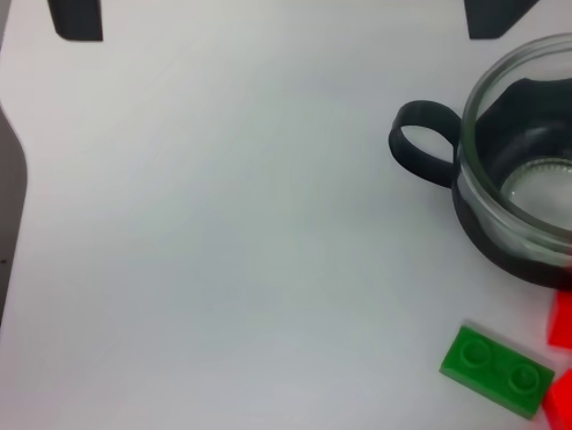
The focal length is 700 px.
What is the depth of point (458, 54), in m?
0.286
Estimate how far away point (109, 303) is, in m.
0.260
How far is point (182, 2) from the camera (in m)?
0.317
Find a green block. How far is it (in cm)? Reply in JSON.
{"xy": [491, 368], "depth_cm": 22.4}
